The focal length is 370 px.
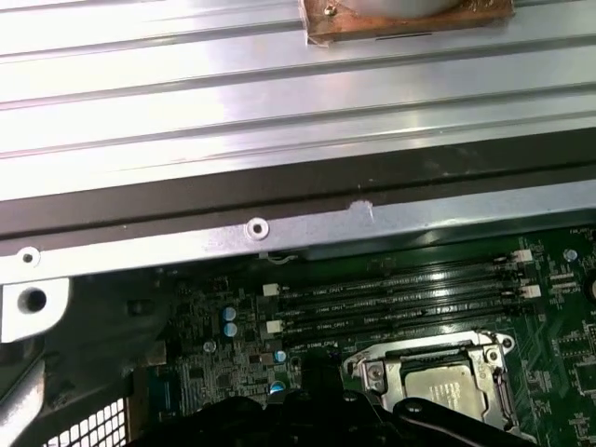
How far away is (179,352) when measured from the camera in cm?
22.0

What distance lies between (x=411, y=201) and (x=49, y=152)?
0.880ft

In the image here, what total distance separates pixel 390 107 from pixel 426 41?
0.211 ft

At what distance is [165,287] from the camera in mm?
176

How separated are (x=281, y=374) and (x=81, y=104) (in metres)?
0.23

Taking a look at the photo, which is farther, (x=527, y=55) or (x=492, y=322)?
(x=527, y=55)

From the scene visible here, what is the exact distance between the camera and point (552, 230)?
0.770 ft

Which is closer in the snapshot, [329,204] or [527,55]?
[329,204]

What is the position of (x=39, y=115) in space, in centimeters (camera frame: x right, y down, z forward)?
(-18.4, -8.1, 26.0)

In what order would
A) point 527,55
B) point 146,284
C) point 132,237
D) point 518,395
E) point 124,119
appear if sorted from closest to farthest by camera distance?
point 132,237 → point 146,284 → point 518,395 → point 124,119 → point 527,55

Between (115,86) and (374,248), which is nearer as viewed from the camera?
(374,248)

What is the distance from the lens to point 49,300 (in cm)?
7.9

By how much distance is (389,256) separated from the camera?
230 mm

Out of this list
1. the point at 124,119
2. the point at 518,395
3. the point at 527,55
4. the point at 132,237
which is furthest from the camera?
the point at 527,55

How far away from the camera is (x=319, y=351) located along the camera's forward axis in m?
0.22

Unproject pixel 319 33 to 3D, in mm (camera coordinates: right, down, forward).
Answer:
(17, -145, 273)

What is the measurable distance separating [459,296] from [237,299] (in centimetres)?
13.6

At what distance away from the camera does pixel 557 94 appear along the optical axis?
27.4cm

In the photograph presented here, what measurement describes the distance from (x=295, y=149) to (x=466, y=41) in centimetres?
16.0

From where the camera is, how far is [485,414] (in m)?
0.21

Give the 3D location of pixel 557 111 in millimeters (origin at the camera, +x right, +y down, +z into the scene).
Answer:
(194, -88, 272)

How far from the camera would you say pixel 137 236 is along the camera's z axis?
80 millimetres

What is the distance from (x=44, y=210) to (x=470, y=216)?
3.72 inches
